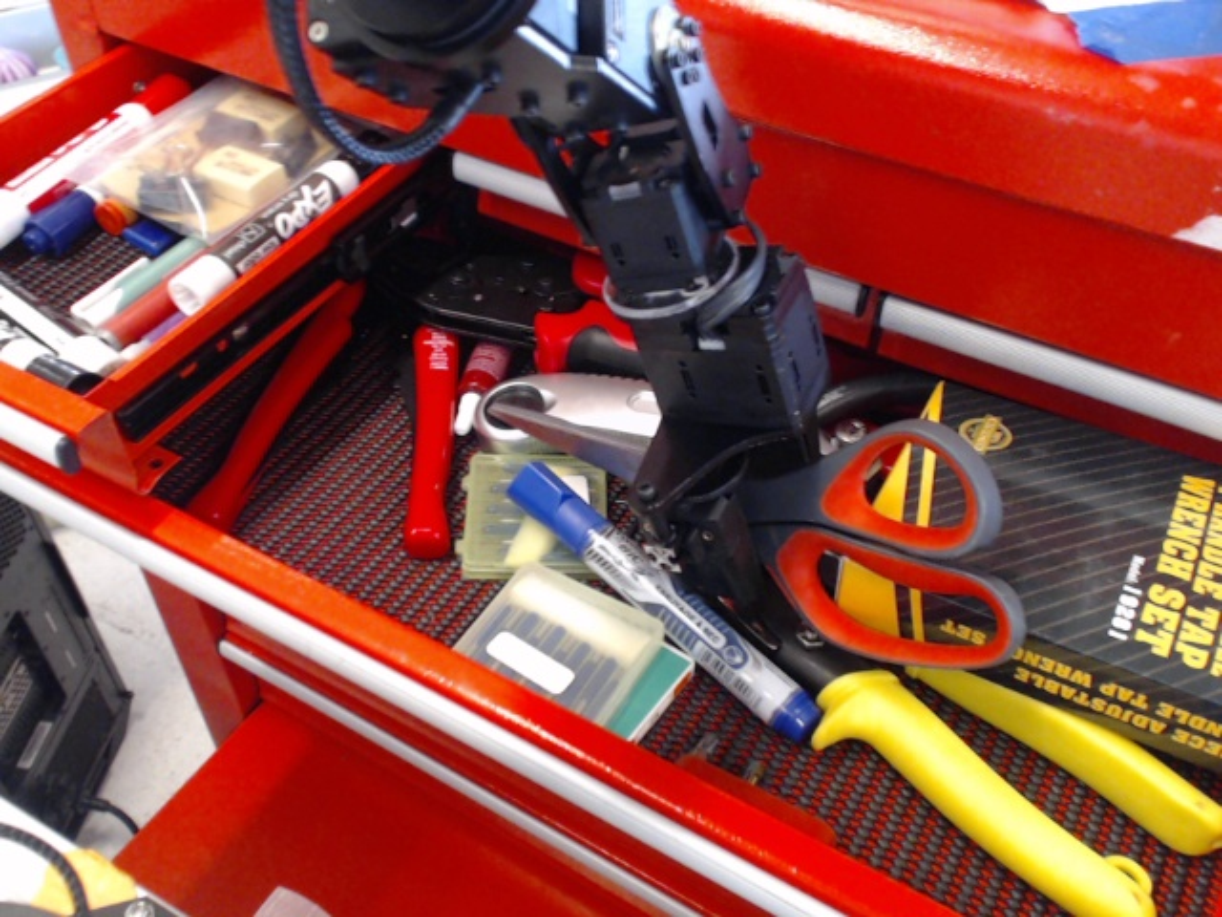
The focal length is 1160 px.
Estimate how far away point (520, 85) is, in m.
0.252
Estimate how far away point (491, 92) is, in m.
0.256
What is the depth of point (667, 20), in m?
0.275
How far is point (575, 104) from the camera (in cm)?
26.5
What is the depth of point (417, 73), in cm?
24.3
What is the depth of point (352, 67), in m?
0.239
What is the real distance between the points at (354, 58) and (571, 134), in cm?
6.6
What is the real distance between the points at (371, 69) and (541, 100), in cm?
4.0
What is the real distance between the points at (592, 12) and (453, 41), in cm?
4.9
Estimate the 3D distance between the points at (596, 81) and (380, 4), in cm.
5.5
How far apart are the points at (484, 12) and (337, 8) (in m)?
0.039
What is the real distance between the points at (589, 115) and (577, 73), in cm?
2.7
